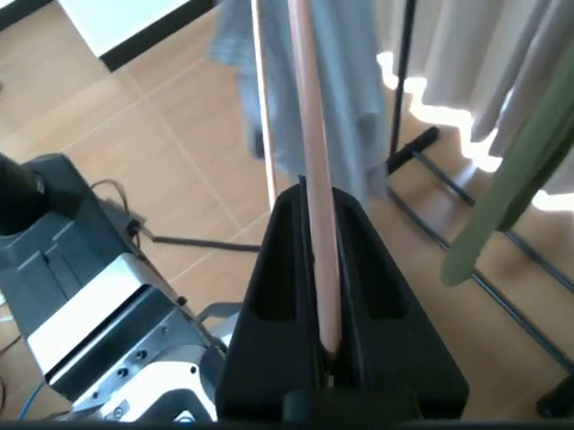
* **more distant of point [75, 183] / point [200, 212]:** point [200, 212]
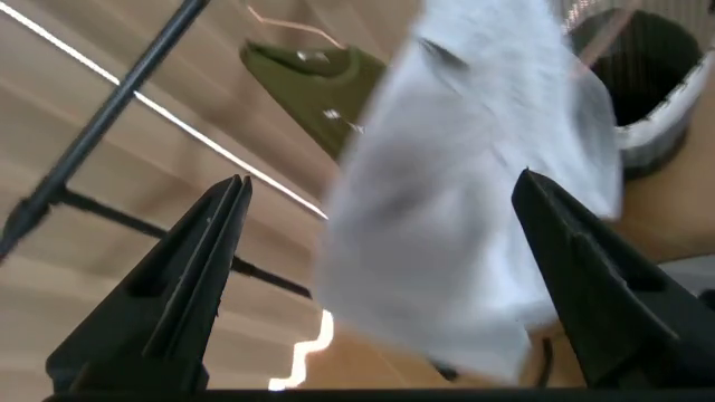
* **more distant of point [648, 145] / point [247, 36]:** point [648, 145]
